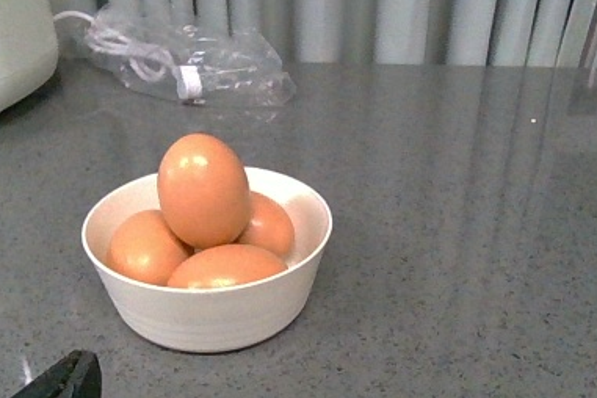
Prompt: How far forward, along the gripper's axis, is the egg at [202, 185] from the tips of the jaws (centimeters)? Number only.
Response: 17.5

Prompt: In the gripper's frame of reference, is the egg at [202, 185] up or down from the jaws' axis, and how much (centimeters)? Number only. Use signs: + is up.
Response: -5.2

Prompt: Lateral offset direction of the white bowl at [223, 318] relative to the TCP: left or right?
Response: left

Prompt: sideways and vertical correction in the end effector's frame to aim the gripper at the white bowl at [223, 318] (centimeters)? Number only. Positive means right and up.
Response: (-3.6, -9.5)

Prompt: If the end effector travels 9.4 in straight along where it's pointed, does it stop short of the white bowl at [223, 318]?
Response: no

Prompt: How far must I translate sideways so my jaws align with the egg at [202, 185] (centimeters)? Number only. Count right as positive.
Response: -4.7

